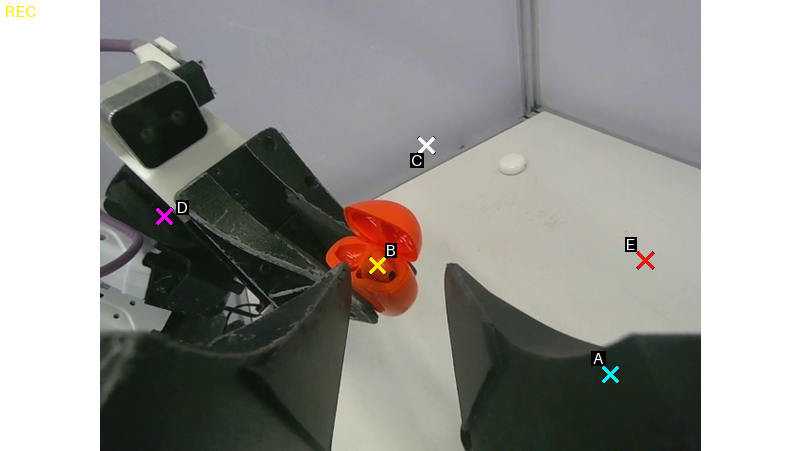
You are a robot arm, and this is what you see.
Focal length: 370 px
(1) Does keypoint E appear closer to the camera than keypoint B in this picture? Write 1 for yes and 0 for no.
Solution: 0
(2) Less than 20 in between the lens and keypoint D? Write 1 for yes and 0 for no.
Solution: 1
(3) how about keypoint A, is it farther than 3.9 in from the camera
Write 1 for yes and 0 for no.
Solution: 0
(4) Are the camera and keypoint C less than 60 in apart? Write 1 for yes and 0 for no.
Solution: 1
